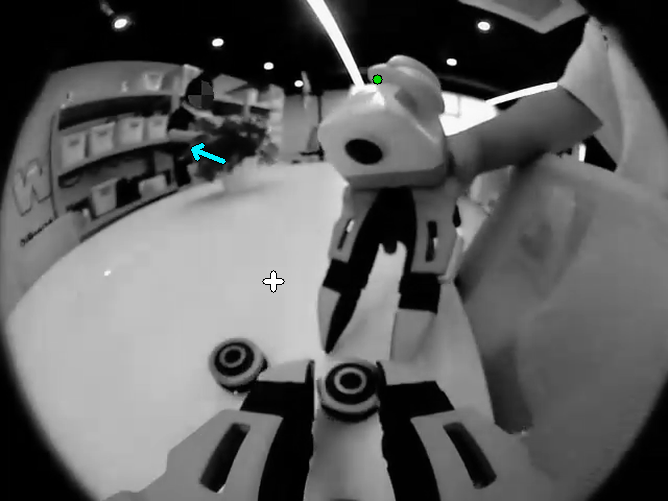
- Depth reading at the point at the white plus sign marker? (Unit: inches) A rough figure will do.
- 10 in
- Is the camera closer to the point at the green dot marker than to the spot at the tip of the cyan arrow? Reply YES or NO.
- YES
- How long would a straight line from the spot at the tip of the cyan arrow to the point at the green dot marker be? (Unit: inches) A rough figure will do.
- 29 in
